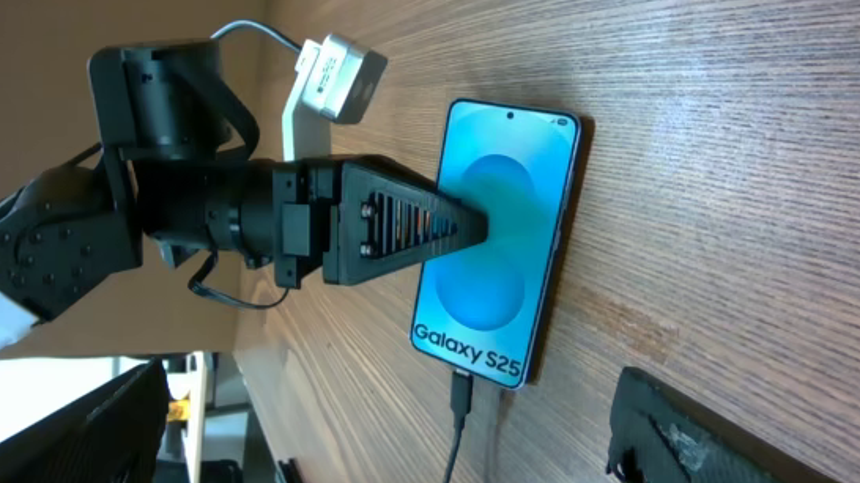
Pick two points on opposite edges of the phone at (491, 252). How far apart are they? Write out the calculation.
Physical size ≈ 14.1 cm
Endpoints: (471, 371), (516, 108)
Size in the image = √((516 - 471)² + (371 - 108)²) = 267 px
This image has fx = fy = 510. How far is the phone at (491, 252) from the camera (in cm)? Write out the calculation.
Depth = focal length · physical size / size in the image = 510 · 14.1 / 267 = 26.9 cm
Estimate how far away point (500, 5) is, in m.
0.303
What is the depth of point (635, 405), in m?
0.086
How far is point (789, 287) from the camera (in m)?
0.164
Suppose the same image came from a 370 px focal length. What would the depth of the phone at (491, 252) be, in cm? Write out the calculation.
Depth = focal length · physical size / size in the image = 370 · 14.1 / 267 = 19.5 cm
